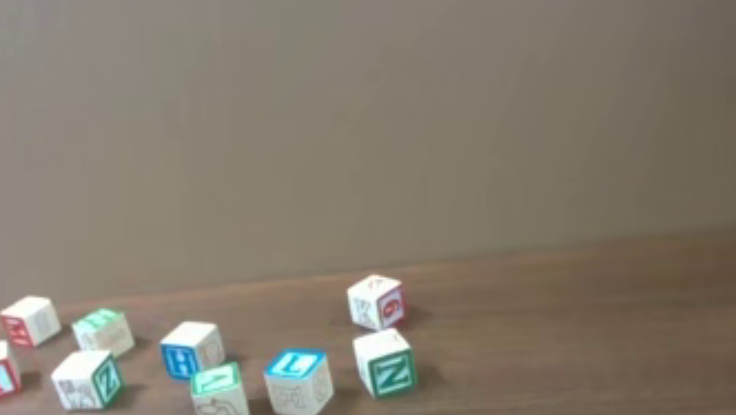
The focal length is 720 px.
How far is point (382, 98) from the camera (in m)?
0.580
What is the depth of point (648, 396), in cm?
41.6
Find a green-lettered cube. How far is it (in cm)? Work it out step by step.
Position in the image: (380, 349)
Endpoints: (378, 334), (393, 394)
Size in pixels = √((393 − 378)² + (394 − 334)²) = 62 px
Physical size ≈ 3.9 cm
Depth = focal length × physical size ÷ size in pixels = 720 × 3.9 ÷ 62 = 45.3 cm
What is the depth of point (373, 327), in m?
0.533
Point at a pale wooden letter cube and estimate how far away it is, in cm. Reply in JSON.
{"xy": [216, 385], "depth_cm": 44.3}
